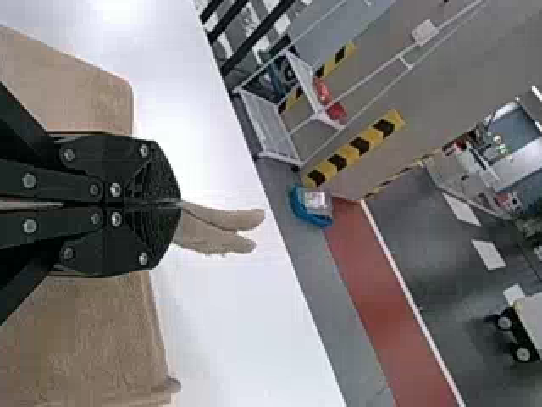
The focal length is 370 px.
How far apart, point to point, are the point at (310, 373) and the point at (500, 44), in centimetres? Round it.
around 205 centimetres
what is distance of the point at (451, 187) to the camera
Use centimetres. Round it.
around 700 centimetres
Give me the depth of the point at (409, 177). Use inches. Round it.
around 199 inches
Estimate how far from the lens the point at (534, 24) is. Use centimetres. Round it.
around 176 centimetres
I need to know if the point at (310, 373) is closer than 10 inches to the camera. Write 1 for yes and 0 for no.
0
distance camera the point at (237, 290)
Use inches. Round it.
around 19 inches
